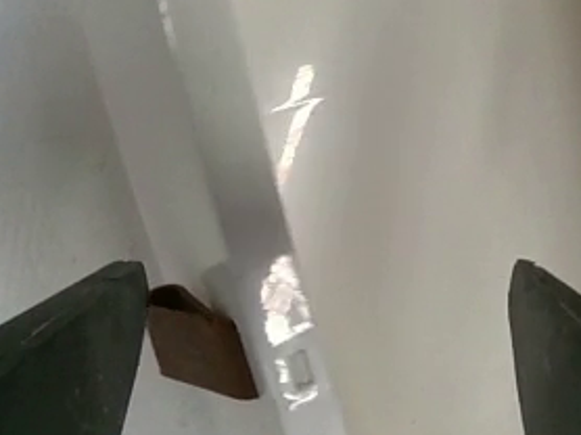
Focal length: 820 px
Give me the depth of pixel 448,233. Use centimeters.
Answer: 26.6 centimeters
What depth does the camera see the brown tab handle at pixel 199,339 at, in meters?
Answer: 0.189 meters
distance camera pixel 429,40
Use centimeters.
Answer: 24.6 centimeters
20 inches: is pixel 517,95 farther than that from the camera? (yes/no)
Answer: no
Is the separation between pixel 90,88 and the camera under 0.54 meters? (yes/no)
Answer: yes
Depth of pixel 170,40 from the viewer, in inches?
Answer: 5.8 inches
